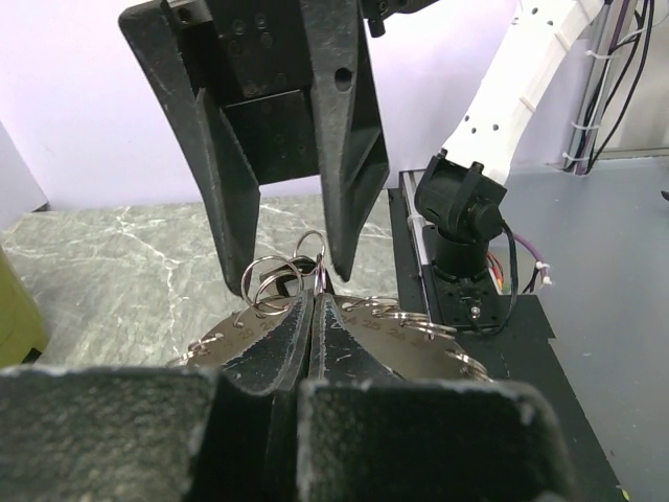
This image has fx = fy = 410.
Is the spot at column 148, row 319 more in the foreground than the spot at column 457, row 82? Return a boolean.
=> true
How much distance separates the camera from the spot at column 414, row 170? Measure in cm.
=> 75.5
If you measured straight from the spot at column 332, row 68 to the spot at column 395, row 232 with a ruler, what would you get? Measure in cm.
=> 47.2
